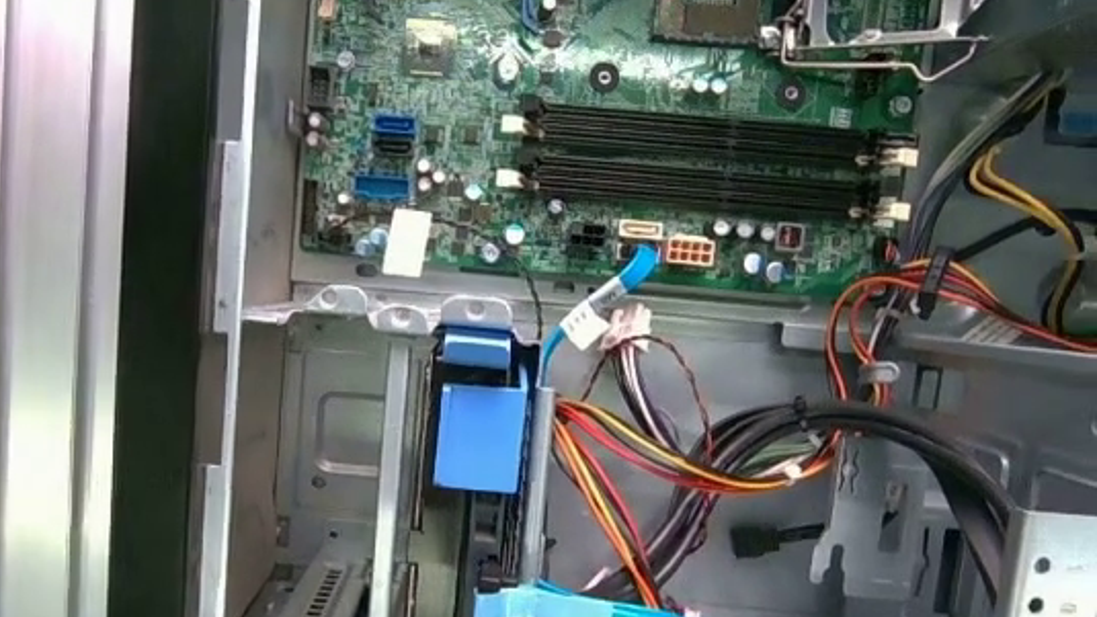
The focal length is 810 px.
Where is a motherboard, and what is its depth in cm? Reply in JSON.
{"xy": [548, 70], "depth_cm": 32.5}
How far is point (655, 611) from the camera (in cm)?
20.0
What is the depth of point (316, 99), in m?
0.323
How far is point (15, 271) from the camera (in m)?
0.364
